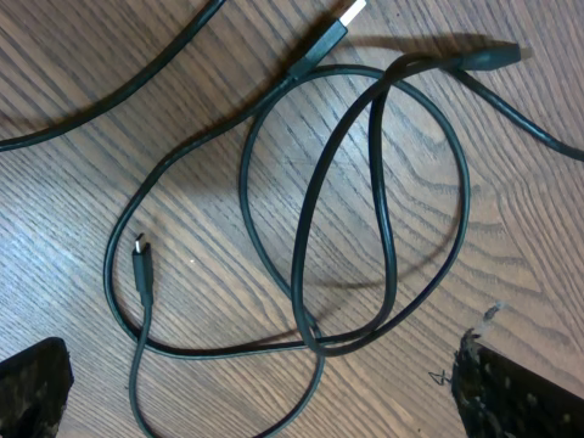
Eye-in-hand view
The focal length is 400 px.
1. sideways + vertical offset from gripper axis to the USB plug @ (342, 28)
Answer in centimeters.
right by 3.2 centimeters, then up by 7.2 centimeters
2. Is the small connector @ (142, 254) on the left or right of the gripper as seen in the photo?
left
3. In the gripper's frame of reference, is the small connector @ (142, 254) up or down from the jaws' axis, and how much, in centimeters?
down by 3.2 centimeters
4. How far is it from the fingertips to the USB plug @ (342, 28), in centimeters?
13.2 centimeters
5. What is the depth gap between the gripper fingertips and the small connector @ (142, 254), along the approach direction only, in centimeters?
10.1 centimeters
